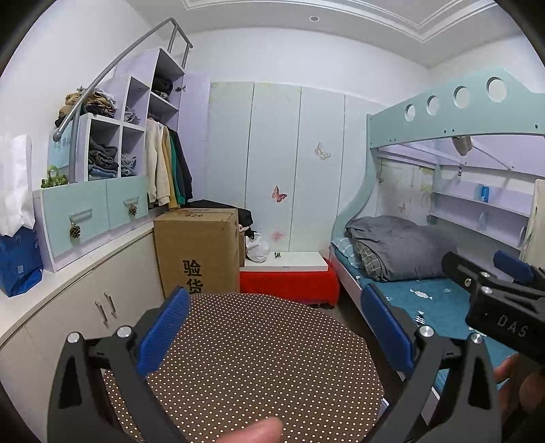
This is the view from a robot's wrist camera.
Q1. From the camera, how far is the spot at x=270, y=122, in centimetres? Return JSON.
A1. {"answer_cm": 158.1}

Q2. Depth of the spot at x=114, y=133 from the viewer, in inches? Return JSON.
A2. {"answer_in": 29.7}

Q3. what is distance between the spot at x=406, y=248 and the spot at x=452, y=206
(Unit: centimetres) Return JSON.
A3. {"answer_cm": 93.6}

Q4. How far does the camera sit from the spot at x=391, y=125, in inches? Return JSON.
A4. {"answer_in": 48.3}

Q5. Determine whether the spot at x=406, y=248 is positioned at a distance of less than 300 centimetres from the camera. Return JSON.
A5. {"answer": true}

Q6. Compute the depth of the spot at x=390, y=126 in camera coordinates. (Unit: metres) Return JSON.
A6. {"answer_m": 1.241}

